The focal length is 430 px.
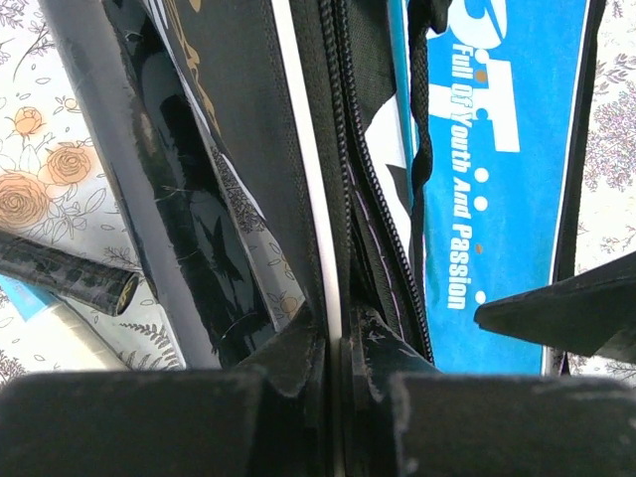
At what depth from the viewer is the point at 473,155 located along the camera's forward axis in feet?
1.169

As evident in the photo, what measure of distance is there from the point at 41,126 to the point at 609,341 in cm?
36.3

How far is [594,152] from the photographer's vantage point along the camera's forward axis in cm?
38.8

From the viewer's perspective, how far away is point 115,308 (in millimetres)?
269

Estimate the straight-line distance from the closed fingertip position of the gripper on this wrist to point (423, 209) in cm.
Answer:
21.0

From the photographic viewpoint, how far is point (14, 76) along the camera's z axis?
0.309m

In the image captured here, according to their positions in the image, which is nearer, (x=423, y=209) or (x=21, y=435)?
(x=21, y=435)

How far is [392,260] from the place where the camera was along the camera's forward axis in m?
0.131

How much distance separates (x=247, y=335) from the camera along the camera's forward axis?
254 mm

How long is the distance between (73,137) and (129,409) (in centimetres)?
33.1

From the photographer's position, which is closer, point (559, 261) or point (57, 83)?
point (57, 83)

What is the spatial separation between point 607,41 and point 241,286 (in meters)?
0.425

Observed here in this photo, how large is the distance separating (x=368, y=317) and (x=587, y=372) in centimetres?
35.0

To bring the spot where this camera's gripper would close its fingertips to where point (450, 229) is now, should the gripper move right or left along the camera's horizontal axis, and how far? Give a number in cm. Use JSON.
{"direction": "right", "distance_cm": 10.0}

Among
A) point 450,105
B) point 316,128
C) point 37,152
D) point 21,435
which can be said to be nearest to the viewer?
point 21,435

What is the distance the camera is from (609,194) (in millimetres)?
386

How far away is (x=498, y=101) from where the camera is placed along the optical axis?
36.5 cm

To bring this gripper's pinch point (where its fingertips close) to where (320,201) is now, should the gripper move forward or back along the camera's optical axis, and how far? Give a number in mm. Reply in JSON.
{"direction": "back", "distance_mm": 55}

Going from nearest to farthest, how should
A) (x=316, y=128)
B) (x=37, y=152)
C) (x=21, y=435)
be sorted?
(x=21, y=435), (x=316, y=128), (x=37, y=152)

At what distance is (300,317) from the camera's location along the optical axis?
0.110m

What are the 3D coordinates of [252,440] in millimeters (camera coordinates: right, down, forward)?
(-5, 16, 34)

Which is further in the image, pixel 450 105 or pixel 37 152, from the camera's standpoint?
pixel 450 105

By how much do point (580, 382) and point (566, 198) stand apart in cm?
39.9

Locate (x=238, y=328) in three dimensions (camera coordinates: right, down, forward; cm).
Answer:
(-4.6, 5.3, 25.3)

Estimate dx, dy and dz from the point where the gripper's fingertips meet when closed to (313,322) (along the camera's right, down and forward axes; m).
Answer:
(-0.009, 0.000, -0.044)

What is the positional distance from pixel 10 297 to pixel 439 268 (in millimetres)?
296

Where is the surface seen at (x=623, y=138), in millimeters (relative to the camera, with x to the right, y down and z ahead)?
(299, -98, 395)
